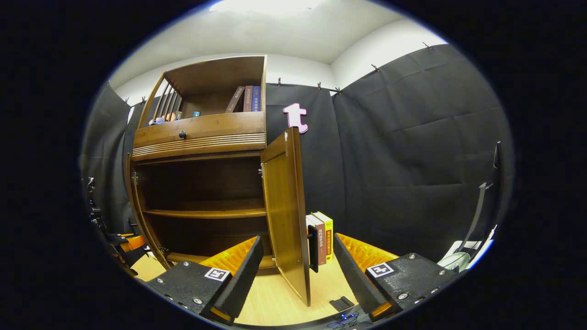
How much distance separates the camera from the shoe cabinet at pixel (202, 137) (cm)? Digits only.

42.0

Work out how far point (293, 62) is from the camera's viewpoint. (Unit: cm) Digits only.

193.9

Distance of point (305, 85) relative to the shoe cabinet at pixel (202, 137) (cm)? Digits only.

126.5

From this vantage point, how far off is point (247, 189) (cm)? Digits only.

84.1

Depth reading at point (387, 195) (cm)? Digits only.

87.2

From this vantage point, how far off is point (365, 144) (cm)? Digits only.

106.8

